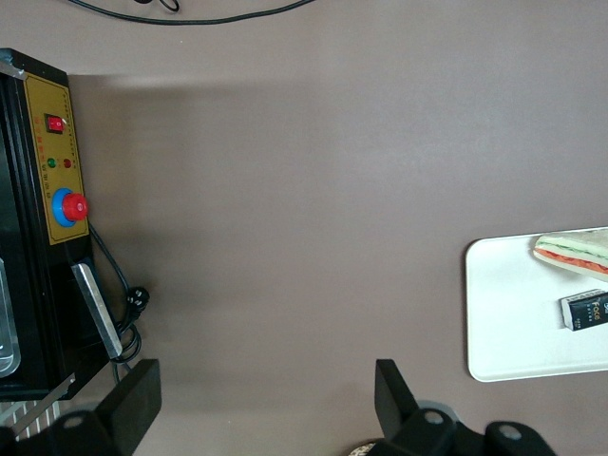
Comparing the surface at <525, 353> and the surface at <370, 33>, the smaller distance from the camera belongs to the surface at <370, 33>.
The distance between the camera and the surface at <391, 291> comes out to 24.4 in.
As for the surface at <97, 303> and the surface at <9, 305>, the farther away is the surface at <97, 303>.
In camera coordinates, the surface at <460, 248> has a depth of 24.1 in.
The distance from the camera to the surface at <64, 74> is 20.7 in.
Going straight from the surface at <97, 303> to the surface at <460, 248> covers 22.3 in.
